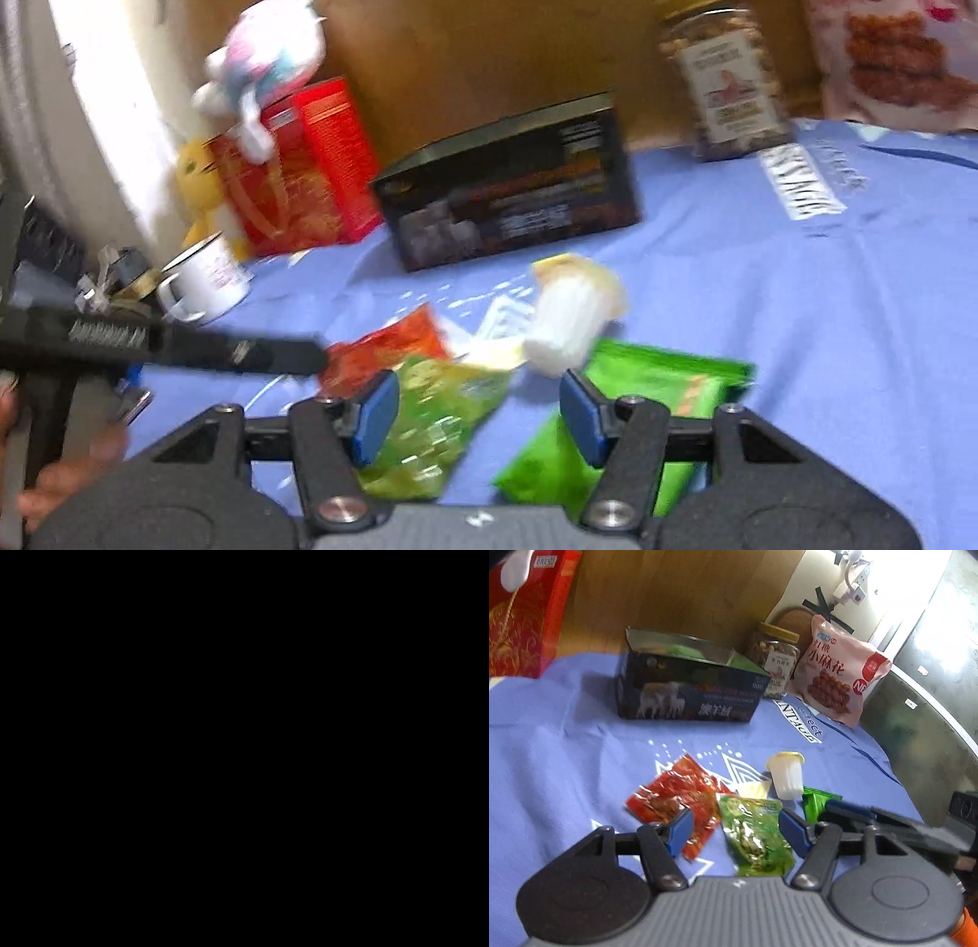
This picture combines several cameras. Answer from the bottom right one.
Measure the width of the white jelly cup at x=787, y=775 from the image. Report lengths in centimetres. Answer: 3.6 centimeters
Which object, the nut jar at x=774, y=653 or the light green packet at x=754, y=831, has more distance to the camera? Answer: The nut jar
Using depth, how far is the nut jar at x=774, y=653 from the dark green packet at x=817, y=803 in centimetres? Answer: 30.8 centimeters
